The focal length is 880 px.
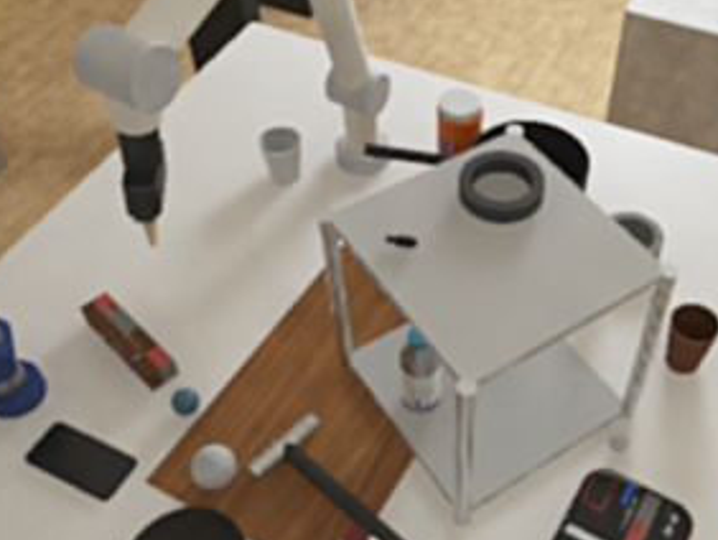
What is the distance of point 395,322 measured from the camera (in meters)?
1.358

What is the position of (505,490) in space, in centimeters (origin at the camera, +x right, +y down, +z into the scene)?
(19.5, 29.2, 116.0)

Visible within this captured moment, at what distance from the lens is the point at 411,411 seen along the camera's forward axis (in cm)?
123.6

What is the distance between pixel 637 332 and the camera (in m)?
1.312

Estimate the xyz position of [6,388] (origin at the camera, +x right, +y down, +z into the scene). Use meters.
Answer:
(-0.476, 0.161, 1.269)

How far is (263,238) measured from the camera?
1.495 meters

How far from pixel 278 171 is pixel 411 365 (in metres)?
0.528

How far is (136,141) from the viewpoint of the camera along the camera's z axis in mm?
1044

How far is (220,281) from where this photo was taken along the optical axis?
143.9 centimetres

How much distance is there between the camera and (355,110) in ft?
4.883

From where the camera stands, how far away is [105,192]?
159.2 centimetres

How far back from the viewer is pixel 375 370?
128.6 cm

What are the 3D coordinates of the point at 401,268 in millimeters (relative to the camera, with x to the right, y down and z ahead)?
(50, -2, 1021)
